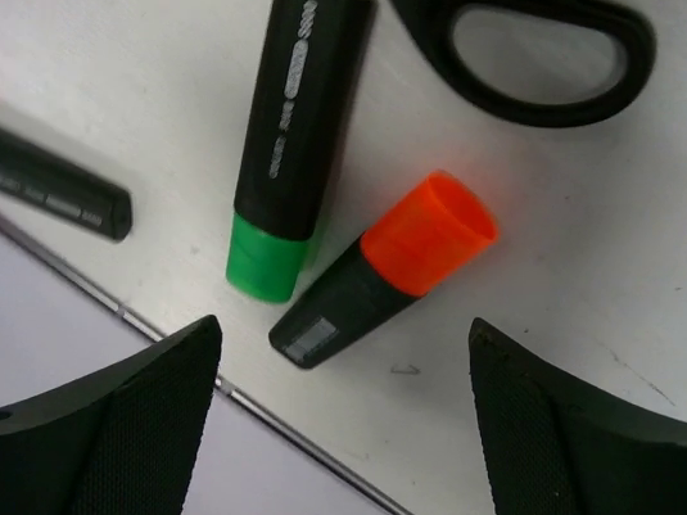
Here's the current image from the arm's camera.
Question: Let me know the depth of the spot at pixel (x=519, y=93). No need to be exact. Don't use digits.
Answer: Twelve centimetres

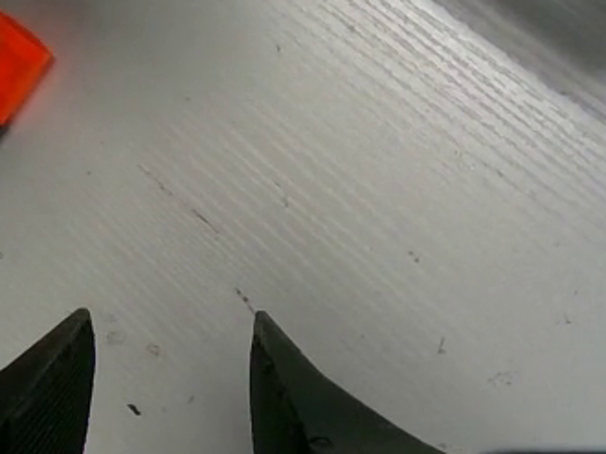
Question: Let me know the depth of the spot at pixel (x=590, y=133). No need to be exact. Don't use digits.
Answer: Twenty-four centimetres

